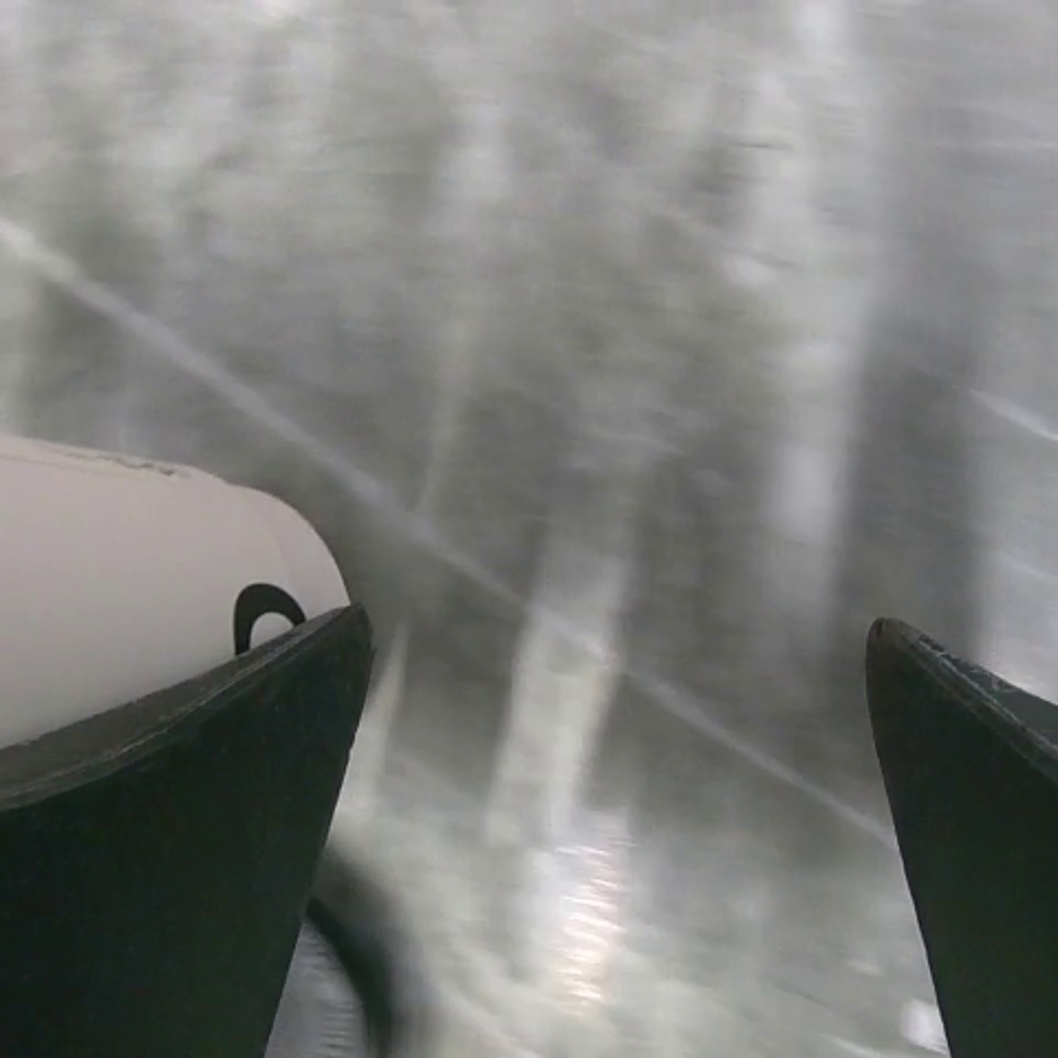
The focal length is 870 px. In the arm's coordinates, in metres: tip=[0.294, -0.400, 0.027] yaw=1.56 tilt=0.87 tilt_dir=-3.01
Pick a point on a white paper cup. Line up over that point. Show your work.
White paper cup: at (106, 574)
Spot straight below the gripper: (628, 628)
Offset right in the picture ≈ -0.056 m
Offset up in the picture ≈ 0.012 m
Picture right, in the arm's axes = (cos(yaw), sin(yaw)) = (cos(1.56), sin(1.56)) = (0.011, 1.000)
Picture up, in the arm's axes = (-sin(yaw), cos(yaw)) = (-1.000, 0.011)
Move = offset right × picture right + offset up × picture up = -0.056 × (0.011, 1.000) + 0.012 × (-1.000, 0.011) = (-0.013, -0.056) m
New position = tip + move = (0.294, -0.400) + (-0.013, -0.056) = (0.281, -0.456) m
Length of the move = √((-0.013)² + (-0.056)²) = 0.057 m
Lined up to begin with (within 0.02 m)? 0.057 ≥ 0.02, so no
